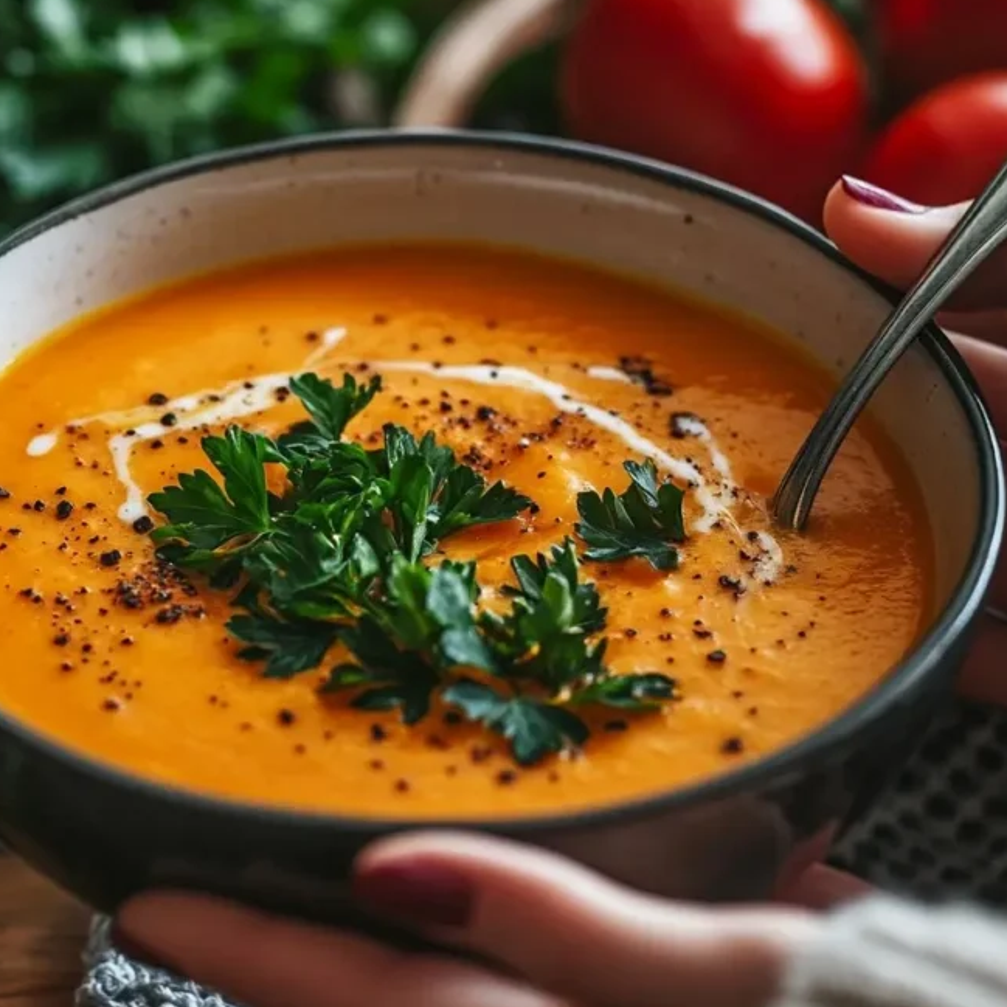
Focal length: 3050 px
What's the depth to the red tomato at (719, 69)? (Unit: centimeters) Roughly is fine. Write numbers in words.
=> sixty-seven centimetres
